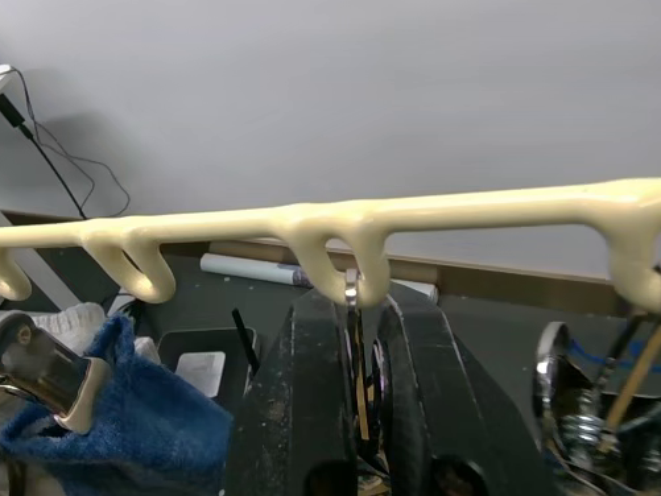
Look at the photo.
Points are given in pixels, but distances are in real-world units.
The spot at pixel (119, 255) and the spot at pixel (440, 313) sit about 6 cm from each other.
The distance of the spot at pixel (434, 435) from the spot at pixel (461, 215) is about 3 cm.
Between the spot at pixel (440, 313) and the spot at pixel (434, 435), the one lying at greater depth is the spot at pixel (440, 313).
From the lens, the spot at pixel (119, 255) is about 9 cm away.
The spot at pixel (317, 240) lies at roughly 8 cm from the camera.
